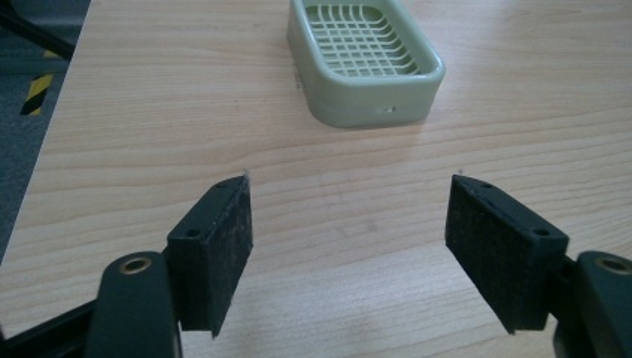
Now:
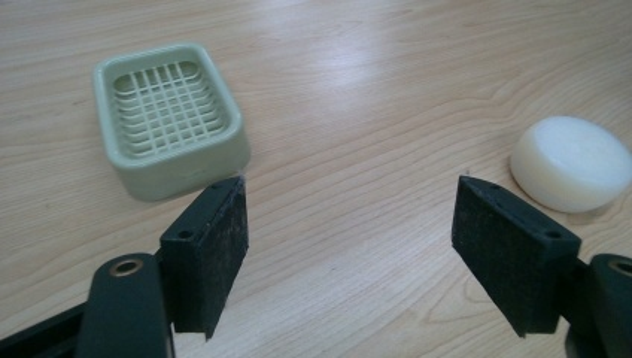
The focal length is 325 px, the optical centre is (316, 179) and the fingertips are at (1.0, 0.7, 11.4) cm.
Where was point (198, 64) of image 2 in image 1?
[386, 11]
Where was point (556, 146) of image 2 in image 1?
out of view
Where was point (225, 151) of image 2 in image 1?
[419, 94]
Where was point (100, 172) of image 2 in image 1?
[284, 89]
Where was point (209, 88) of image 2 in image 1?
[396, 35]
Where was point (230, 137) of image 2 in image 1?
[431, 80]
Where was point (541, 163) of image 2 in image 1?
out of view
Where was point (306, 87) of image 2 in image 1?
[479, 60]
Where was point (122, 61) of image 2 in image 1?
out of view
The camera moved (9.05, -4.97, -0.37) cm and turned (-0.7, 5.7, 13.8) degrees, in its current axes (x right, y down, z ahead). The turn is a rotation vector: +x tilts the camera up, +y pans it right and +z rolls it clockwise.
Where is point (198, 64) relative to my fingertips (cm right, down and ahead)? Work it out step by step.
In image 1: (386, 11)
Lens distortion: small
Corrected for the turn = (386, 11) rotated by (0.7, -5.7, -13.8) degrees = (311, 0)
Shift in x = 311 − 198 = 113 px
Pixels from centre = 311 − 316 = -5 px
Depth = (focal length × move right − pixels from centre × move ahead) ÷ shift = (325 × 9.05 − (-5) × (-0.37)) ÷ 113 = (2941.25 − 1.85) ÷ 113 = 2939.4 ÷ 113 = 26.0 cm
Right of the camera = (x − centre x) × depth ÷ focal length = (198 − 316) × 26.0 ÷ 325 = -9.4 cm
Down from the camera = (y − centre y) × depth ÷ focal length = (64 − 179) × 26.0 ÷ 325 = -9.2 cm
From the fingertips = (right, down, depth) − fingertips = (-9.4, -9.2, 26.0) − (1.0, 0.7, 11.4) = (-10.4, -9.9, 14.6) cm
Between the fingers? no
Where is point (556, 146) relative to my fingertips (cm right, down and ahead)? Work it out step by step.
In image 1: out of view, so can't triangulate
Depth by eye ≈ 20.7 cm
Right of the camera ≈ 15.5 cm
Down from the camera ≈ -2.1 cm
From the fingertips = (right, down, depth) − fingertips = (15.5, -2.1, 20.7) − (1.0, 0.7, 11.4) = (14.5, -2.8, 9.3) cm
Between the fingers? no
